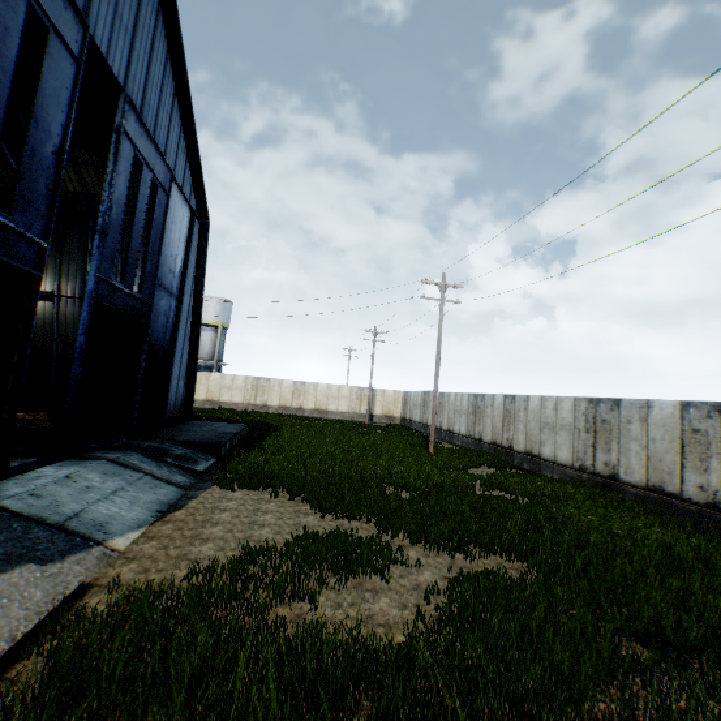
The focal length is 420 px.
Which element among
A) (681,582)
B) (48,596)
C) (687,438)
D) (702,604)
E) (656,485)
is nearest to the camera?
(48,596)

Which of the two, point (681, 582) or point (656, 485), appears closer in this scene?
point (681, 582)

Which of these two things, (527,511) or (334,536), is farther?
(527,511)

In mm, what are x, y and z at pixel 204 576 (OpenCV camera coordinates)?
(-2416, 3341, 6655)

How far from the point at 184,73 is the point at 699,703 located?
21.9 m

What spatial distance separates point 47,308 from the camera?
73.3 ft

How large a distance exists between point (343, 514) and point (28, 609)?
248 inches

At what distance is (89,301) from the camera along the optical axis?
38.3ft

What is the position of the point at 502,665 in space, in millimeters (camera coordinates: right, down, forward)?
(1613, 3451, 4831)

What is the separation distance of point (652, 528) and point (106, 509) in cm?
1229

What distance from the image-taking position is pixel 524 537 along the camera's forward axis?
874 cm

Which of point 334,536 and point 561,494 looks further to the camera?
point 561,494

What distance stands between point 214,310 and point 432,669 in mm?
48870

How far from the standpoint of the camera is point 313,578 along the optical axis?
6851mm

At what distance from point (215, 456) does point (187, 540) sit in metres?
8.01

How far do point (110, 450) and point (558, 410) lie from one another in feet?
56.5

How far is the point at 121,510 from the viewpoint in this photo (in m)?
9.07

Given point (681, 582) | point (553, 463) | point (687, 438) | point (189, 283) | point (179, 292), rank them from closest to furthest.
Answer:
point (681, 582) → point (687, 438) → point (553, 463) → point (179, 292) → point (189, 283)

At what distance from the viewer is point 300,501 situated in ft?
38.7

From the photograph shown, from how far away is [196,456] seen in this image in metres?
15.2

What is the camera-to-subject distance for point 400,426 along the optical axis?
128ft

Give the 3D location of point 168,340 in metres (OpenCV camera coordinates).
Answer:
(-8.81, -0.92, 19.40)

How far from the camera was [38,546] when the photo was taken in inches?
264
